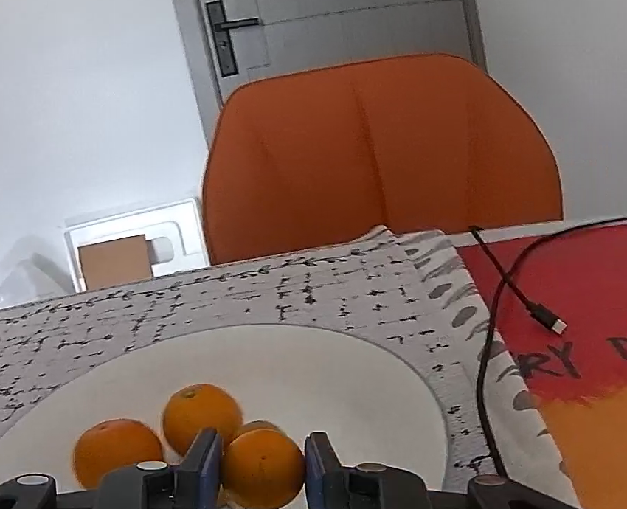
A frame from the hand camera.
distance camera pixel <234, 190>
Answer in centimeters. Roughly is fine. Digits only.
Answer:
66
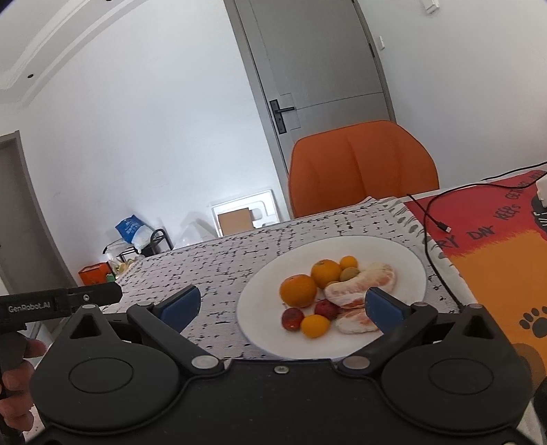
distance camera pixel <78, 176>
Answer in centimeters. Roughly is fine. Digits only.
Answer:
184
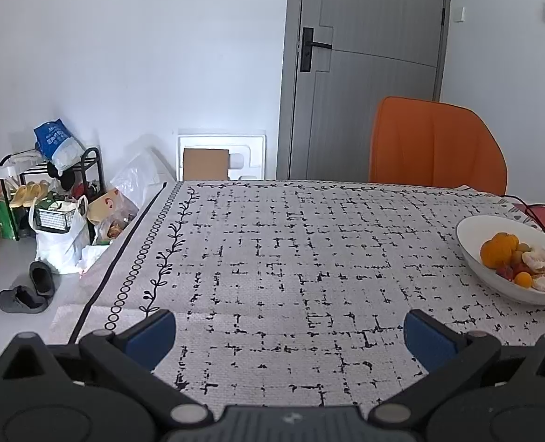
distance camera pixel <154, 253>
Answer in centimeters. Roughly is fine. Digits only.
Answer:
40
